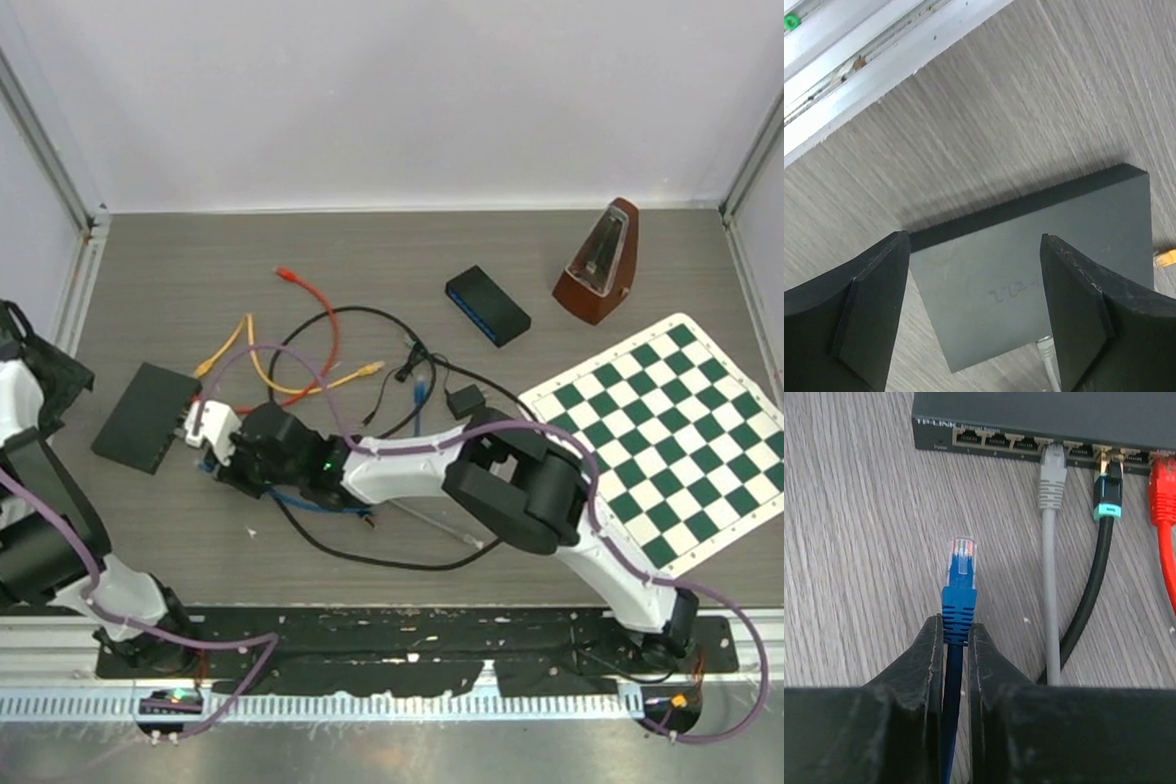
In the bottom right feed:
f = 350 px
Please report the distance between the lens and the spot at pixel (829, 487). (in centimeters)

about 18 cm

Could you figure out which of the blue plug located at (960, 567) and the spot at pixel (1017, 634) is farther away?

the spot at pixel (1017, 634)

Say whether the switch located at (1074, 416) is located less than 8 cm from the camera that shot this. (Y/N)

N

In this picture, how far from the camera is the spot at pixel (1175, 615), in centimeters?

about 17 cm

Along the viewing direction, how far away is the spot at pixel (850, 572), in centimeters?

about 17 cm

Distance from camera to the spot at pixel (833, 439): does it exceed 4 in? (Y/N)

Y

